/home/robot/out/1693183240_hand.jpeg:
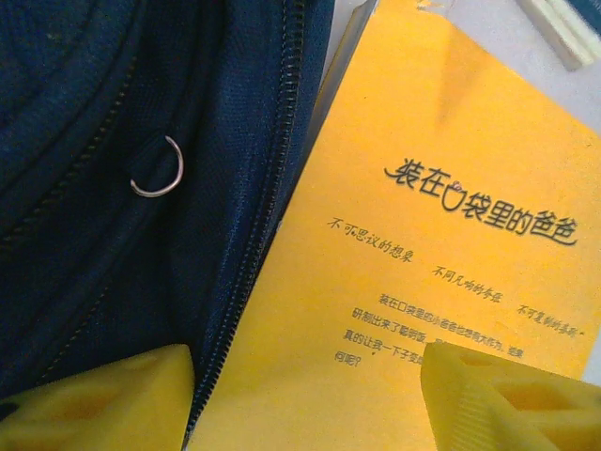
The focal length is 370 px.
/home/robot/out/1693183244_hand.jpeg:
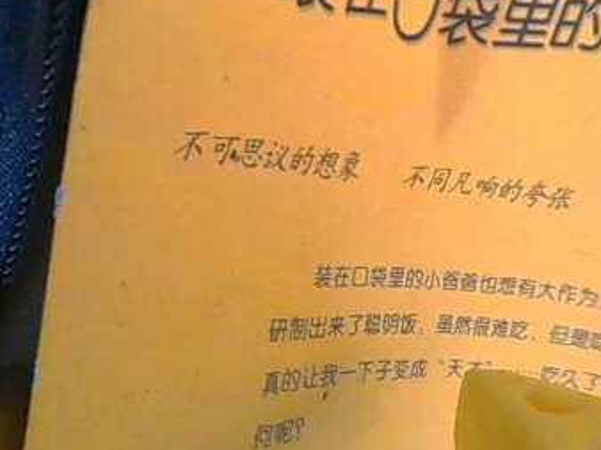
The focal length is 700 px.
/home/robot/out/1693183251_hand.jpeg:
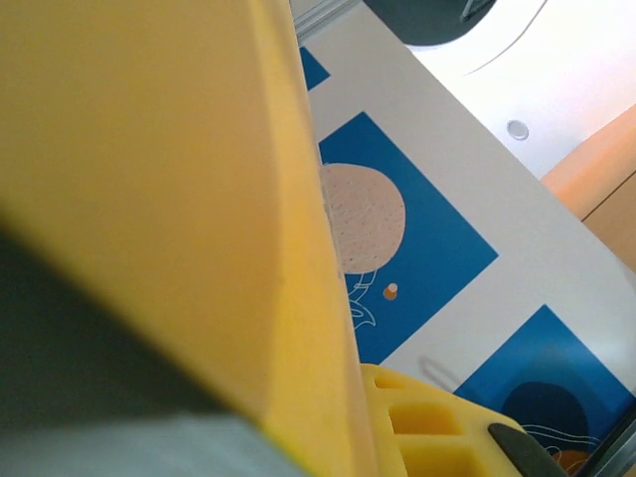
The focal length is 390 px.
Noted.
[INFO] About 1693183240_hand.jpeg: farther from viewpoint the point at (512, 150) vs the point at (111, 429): the point at (512, 150)
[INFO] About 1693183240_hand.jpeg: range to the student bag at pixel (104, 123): 75 mm
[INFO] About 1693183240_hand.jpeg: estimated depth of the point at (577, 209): 142 mm
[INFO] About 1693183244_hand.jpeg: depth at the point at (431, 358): 126 mm
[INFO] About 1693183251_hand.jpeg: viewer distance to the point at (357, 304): 741 mm
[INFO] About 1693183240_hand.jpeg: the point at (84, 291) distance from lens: 80 mm
